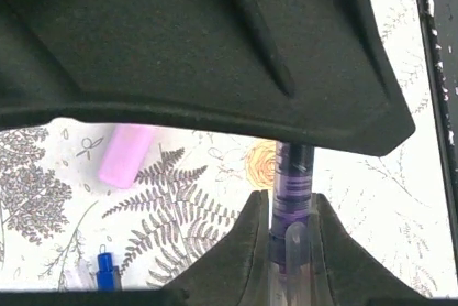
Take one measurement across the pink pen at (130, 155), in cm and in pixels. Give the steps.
Actual size ≈ 2.4 cm
Opposite edges: (107, 146), (143, 160)
Size in the image = √((143 − 107)² + (160 − 146)²) = 39 px
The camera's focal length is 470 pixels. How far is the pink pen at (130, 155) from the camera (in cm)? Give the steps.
Distance from the camera = focal length × actual size ÷ size in the image = 470 × 2.4 ÷ 39 = 28.9 cm
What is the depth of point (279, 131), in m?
0.10
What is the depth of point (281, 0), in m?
0.09
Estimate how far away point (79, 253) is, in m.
0.32
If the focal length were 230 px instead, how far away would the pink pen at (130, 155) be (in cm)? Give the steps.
Distance from the camera = focal length × actual size ÷ size in the image = 230 × 2.4 ÷ 39 = 14.2 cm
